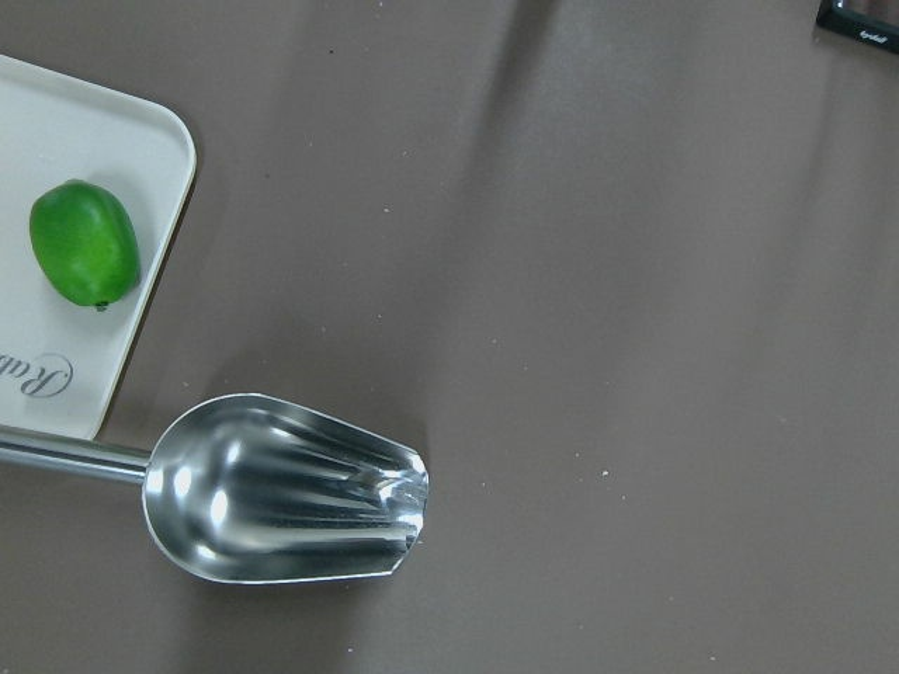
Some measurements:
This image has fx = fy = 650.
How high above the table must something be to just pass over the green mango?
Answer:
4.7 centimeters
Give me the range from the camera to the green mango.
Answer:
34.1 centimeters
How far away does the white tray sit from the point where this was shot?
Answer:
37.8 centimeters
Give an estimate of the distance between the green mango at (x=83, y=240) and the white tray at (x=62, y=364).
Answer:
8.3 centimeters
